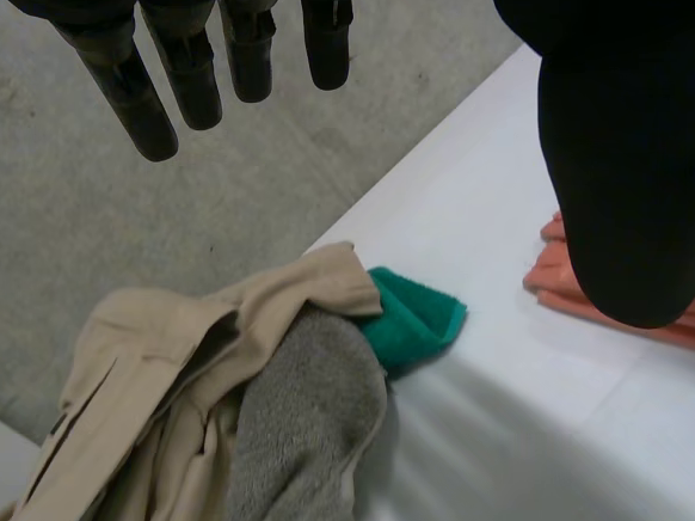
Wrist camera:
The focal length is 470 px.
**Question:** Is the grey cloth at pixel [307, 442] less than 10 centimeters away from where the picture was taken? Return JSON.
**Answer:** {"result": false}

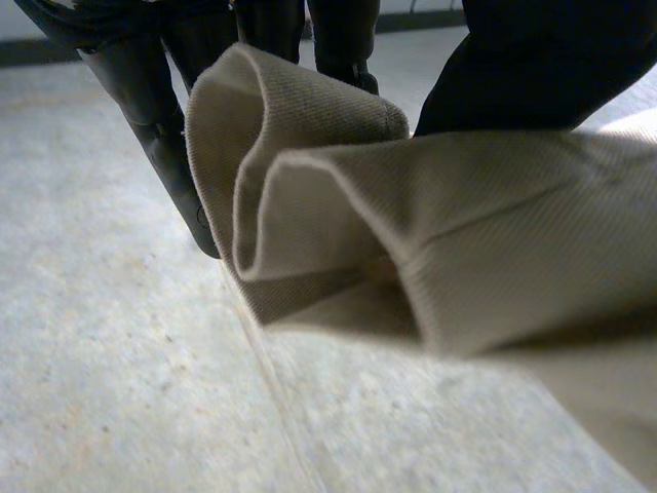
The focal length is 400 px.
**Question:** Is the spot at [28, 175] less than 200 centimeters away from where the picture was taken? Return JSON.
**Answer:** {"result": true}

